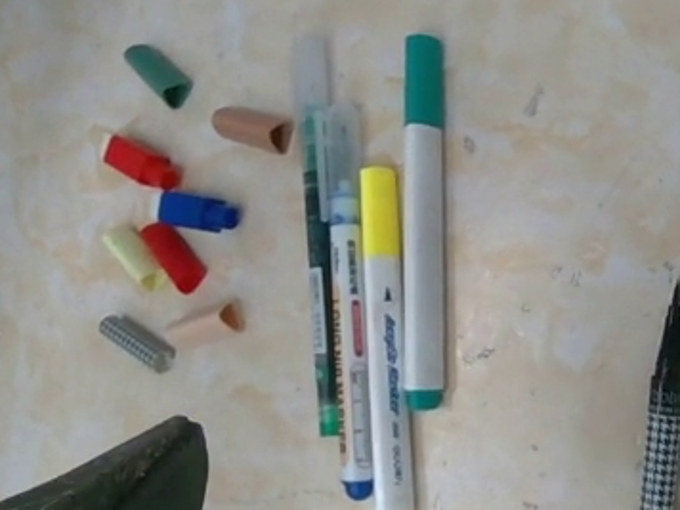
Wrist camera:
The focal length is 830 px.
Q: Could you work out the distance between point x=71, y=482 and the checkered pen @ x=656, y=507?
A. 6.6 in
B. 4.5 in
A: A
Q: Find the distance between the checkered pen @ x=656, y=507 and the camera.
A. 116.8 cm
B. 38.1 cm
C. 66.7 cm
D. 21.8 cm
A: D
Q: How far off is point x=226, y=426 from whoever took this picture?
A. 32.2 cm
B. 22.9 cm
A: A
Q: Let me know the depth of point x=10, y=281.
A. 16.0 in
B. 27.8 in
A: A
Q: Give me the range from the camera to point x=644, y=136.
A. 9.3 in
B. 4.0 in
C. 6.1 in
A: A
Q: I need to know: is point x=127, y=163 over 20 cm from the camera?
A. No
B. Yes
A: B
